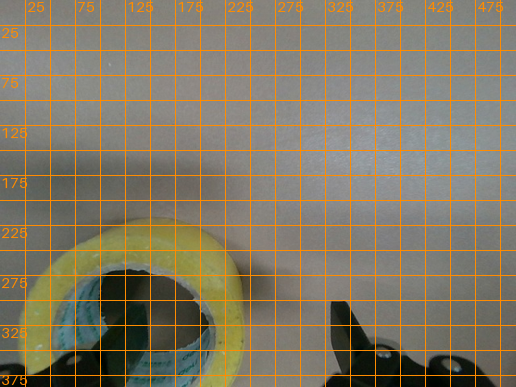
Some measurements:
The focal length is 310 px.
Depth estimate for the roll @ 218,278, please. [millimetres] 154 mm
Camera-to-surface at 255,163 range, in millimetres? 198 mm
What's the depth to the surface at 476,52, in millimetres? 201 mm
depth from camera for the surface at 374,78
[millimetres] 198 mm
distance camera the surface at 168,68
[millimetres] 189 mm
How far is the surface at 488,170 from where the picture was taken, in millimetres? 209 mm
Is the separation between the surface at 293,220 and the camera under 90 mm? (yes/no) no
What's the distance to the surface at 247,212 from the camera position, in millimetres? 201 mm
